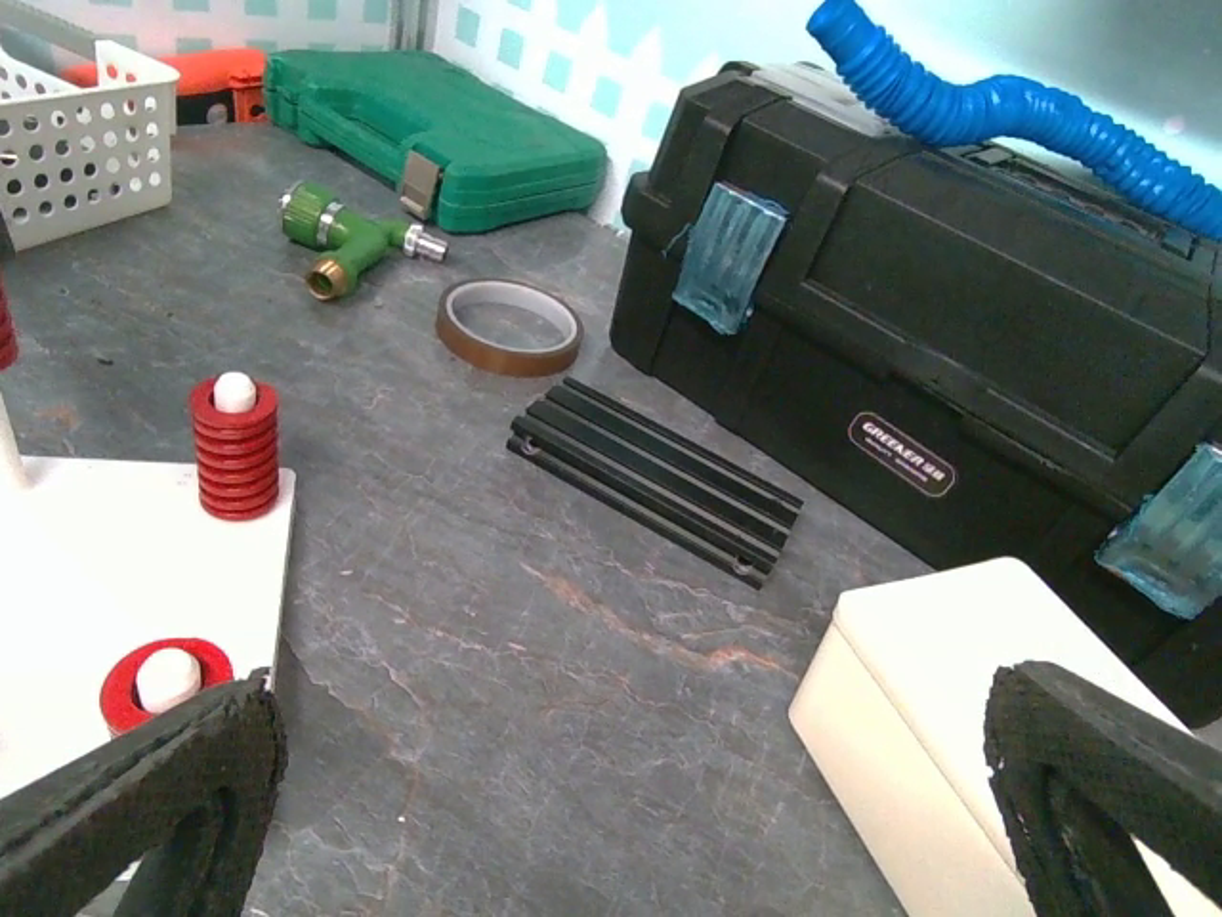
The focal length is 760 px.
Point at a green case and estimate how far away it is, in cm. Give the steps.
Pixel: (430, 115)
Opposite edges: (276, 57), (568, 211)
Span in pixels = √((568 − 276)² + (211 − 57)²) = 330 px
Actual span ≈ 26.5 cm
Depth = focal length × actual span ÷ span in pixels = 760 × 26.5 ÷ 330 = 61.0 cm
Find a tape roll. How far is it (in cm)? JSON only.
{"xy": [508, 325], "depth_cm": 49.7}
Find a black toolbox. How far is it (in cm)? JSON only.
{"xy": [955, 344], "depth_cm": 35.7}
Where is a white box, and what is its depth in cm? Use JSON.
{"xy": [955, 726], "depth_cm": 24.3}
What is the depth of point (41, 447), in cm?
32.6
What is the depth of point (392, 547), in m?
0.334
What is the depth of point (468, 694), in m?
0.290
